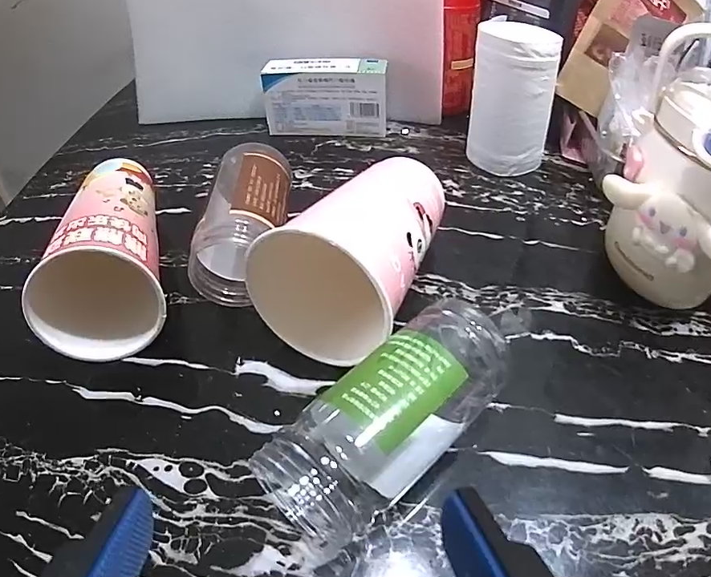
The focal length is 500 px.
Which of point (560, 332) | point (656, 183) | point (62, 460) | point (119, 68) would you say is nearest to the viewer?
point (62, 460)

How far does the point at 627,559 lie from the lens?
0.200 meters

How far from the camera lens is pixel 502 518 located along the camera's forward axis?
8.69 inches

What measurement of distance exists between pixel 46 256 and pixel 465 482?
26.3cm

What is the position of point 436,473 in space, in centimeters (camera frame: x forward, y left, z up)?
(24.0, -4.3, -9.4)

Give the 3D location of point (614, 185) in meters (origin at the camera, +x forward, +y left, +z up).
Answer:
(0.284, -0.167, 0.071)

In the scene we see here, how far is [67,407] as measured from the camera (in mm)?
266

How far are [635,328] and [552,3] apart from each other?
0.314 metres

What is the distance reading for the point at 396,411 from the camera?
200mm

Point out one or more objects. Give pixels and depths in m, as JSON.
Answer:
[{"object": "green label", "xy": [379, 417], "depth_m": 0.197}, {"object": "brown label", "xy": [264, 187], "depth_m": 0.327}]

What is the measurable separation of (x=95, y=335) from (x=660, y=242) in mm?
372

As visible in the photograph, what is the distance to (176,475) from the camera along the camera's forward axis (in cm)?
23.8

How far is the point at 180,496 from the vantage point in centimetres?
22.9

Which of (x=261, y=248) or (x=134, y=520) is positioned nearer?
(x=134, y=520)

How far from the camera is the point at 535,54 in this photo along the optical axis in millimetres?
354

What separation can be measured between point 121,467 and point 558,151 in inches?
19.10

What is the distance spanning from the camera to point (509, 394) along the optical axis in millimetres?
273

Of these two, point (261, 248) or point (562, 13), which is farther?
point (562, 13)
